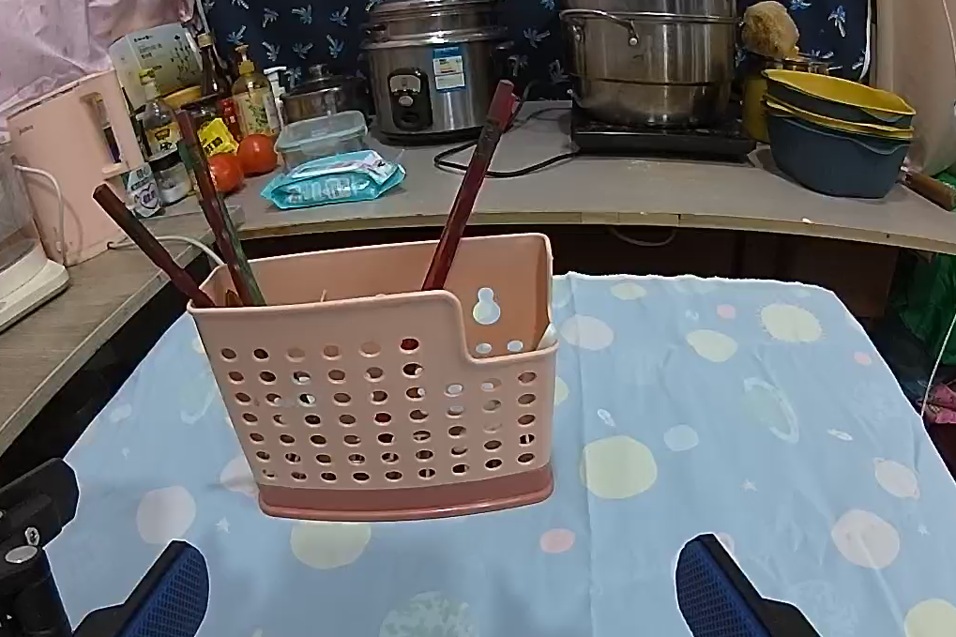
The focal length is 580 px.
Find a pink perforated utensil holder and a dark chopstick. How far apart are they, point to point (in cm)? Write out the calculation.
Pink perforated utensil holder: pixel (374, 400), depth ≈ 29.4 cm
Dark chopstick: pixel (103, 196), depth ≈ 22.5 cm
Difference in the image plane ≈ 15.4 cm
Depth difference = 29.4 − 22.5 = 6.9 cm
Straight-line distance = √(difference in the image plane² + depth difference²) = √(15.4² + 6.9²) = 16.9 cm
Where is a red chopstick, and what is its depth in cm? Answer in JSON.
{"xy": [452, 243], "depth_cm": 29.4}
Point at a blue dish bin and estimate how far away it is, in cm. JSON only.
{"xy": [833, 162], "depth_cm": 59.9}
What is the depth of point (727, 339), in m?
0.446
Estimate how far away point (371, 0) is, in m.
1.021
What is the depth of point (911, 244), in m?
0.540
